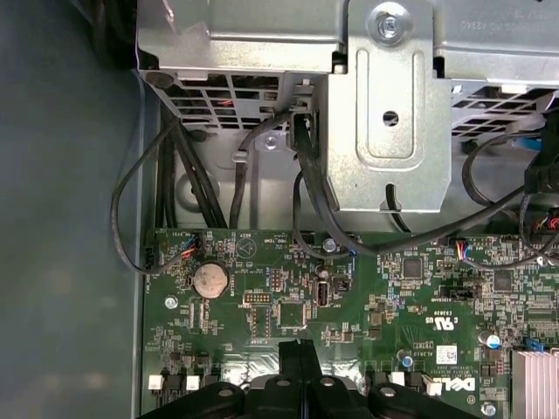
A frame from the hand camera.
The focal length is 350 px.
Q: Does the gap between the lens and the motherboard at x=376, y=297 exceed 100 mm? Answer yes or no.
A: Yes.
Q: Point x=33, y=357 and point x=478, y=143: which is further from the camera?
A: Point x=478, y=143.
Q: Tell me how far into the scene point x=317, y=227 sits, measured from the camera. Measure in millimetres.
A: 220 mm.
Q: Point x=217, y=267 is how far from the camera (millimetres)?
A: 202 mm.
Q: Determine the distance from point x=270, y=139 to the motherboard at x=376, y=297. Measure in millimetres.
A: 119 mm.
Q: What is the distance between the camera and point x=90, y=333 (millimetres)?
A: 148 mm.
Q: Which one is more in the foreground, point x=314, y=403 or point x=270, y=139?
A: Point x=314, y=403.
